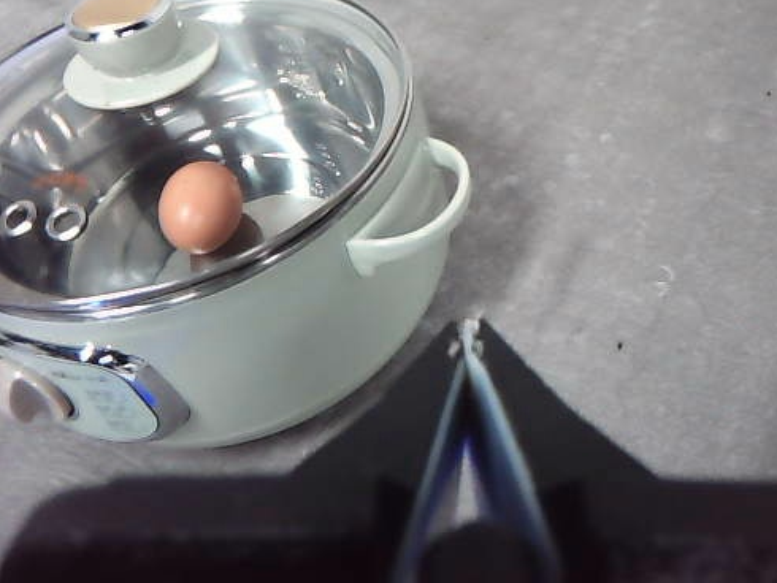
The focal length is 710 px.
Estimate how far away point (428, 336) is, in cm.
41.0
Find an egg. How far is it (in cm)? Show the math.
Position in the image: (203, 208)
Edge pixels: (200, 160), (200, 254)
Apparent size = 254 − 160 = 94 px
Physical size ≈ 5.1 cm
Depth = focal length × physical size / apparent size = 710 × 5.1 / 94 = 38.5 cm
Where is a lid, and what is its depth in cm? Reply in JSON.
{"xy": [267, 92], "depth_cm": 43.6}
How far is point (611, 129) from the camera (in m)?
0.506
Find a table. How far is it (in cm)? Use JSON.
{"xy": [773, 140], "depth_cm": 47.9}
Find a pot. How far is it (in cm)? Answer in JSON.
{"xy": [267, 330], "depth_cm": 30.3}
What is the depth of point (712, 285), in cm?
40.8
